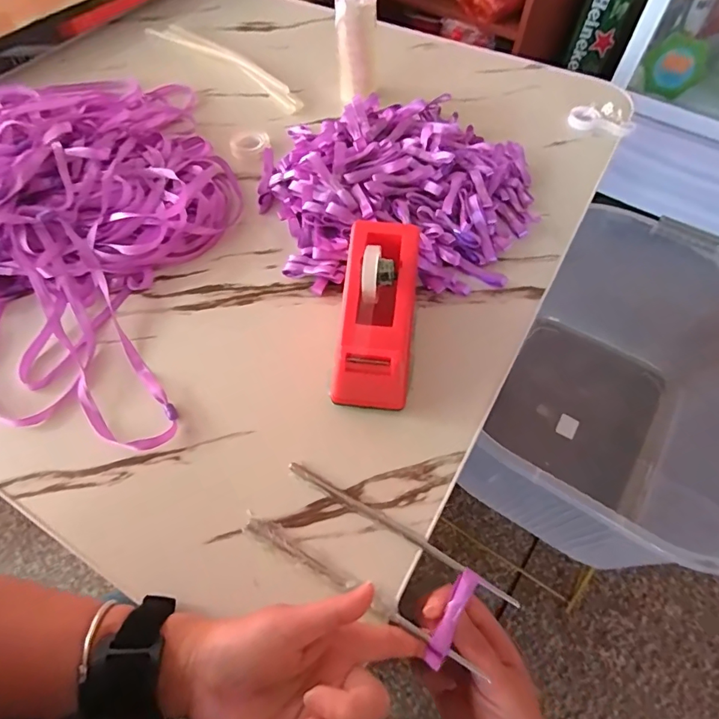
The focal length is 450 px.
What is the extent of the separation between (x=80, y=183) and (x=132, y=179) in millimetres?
50

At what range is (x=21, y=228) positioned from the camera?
0.41 m

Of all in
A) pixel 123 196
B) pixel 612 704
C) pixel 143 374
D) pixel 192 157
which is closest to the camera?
pixel 143 374

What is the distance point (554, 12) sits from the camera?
1470 mm

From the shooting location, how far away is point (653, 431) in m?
0.81

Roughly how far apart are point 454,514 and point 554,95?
848 mm

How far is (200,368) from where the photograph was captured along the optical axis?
15.52 inches

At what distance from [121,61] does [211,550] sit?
72.5cm

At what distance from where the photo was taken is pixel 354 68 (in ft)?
1.90

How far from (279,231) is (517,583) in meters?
0.91

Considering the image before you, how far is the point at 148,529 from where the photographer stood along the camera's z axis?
1.058 feet

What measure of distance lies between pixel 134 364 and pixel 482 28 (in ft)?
4.99

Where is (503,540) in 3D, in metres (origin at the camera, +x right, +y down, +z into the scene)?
(0.325, 0.408, 1.012)

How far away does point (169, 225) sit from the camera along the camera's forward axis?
434 mm

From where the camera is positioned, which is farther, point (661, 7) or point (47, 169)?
point (661, 7)

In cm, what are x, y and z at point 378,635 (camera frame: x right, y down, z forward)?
(1.2, 17.2, 27.9)

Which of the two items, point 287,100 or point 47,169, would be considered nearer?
point 47,169

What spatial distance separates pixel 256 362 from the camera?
400 mm

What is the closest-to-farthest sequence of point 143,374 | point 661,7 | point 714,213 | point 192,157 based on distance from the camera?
point 143,374 → point 192,157 → point 661,7 → point 714,213

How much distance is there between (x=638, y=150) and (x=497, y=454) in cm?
131.9

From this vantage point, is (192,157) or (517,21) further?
(517,21)

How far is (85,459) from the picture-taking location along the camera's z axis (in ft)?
1.14

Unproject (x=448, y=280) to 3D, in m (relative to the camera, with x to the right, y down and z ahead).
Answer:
(0.086, -0.076, 0.432)
